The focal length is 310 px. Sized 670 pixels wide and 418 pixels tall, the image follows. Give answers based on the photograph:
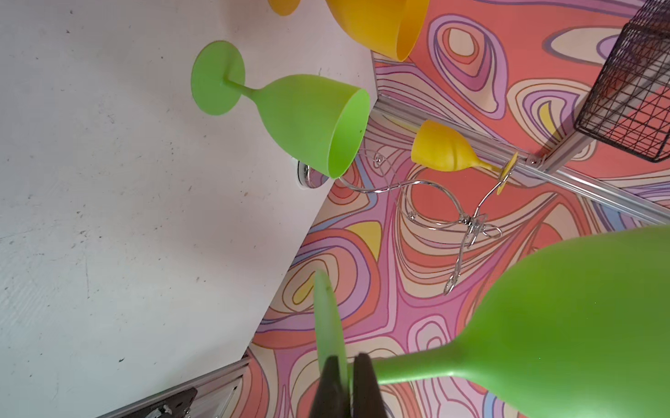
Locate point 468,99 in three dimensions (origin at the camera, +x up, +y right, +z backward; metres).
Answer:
(0.237, 0.309, -0.697)

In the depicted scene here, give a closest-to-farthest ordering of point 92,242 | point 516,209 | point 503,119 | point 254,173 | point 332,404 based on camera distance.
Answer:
point 332,404 < point 92,242 < point 254,173 < point 503,119 < point 516,209

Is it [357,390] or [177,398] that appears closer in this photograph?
[357,390]

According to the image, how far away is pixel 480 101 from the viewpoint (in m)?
0.69

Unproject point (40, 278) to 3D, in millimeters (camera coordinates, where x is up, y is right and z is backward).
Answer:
(-56, -253, -270)

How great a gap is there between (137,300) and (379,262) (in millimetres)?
536

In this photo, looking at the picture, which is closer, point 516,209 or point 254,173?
point 254,173

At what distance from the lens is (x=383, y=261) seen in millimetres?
778

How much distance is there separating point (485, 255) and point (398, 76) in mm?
460

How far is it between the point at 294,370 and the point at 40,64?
726 mm

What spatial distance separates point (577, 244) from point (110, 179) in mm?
341

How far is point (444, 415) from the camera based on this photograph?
26.39 inches

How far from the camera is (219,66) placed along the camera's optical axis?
0.33m

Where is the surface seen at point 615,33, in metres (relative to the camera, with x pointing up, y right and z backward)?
(0.235, 0.401, -0.426)

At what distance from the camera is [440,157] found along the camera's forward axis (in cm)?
55.3

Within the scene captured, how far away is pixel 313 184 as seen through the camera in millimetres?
635

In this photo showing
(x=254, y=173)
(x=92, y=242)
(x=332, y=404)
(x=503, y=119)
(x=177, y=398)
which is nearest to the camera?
(x=332, y=404)

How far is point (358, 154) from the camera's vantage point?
869 mm

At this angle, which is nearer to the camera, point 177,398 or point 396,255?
point 177,398

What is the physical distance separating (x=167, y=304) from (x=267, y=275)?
254 millimetres

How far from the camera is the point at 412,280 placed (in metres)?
0.75

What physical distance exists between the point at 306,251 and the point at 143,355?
450mm

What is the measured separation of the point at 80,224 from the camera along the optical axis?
0.914ft
